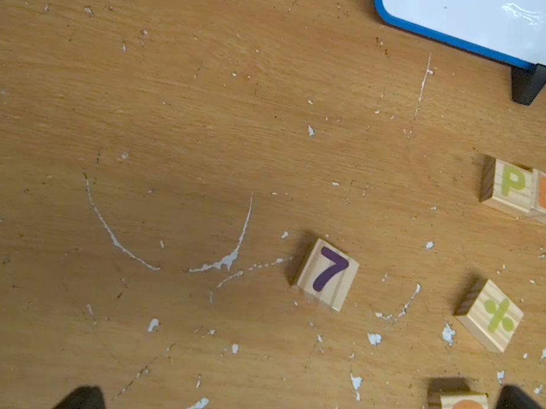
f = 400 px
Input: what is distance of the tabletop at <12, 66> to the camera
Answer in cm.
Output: 24.3 cm.
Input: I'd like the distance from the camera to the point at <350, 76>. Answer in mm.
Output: 290 mm.
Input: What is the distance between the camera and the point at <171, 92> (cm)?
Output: 25.9 cm.
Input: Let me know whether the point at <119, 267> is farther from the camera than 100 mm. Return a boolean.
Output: True
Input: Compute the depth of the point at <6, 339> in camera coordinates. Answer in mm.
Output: 209 mm.
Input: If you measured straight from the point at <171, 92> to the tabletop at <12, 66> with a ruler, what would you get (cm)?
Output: 9.4 cm.
